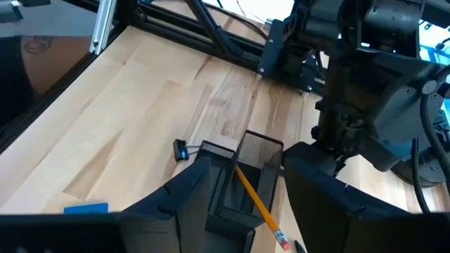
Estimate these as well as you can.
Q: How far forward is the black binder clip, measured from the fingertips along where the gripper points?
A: About 9 in.
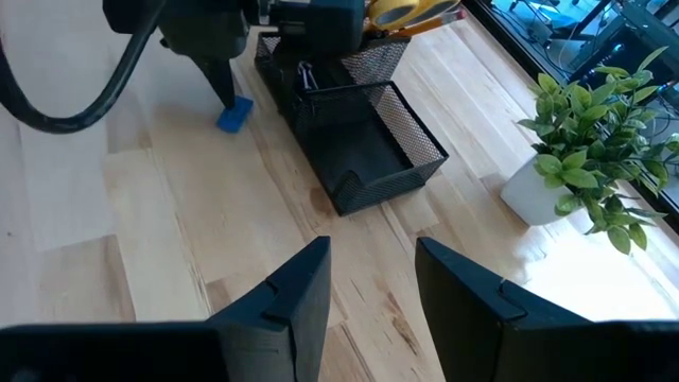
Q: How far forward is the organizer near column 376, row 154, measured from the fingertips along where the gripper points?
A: About 10 in.
